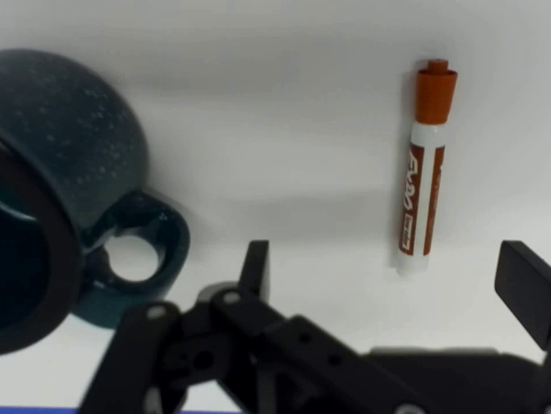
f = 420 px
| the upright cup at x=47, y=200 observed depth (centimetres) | 13.4 |
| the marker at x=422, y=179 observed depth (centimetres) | 20.6 |
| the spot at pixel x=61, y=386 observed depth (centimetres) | 30.8 |
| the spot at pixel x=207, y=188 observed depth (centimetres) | 22.6 |
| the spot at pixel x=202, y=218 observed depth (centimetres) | 23.5 |
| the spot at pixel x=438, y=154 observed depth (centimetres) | 20.1 |
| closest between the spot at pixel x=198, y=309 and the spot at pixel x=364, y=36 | spot at pixel x=198, y=309 |
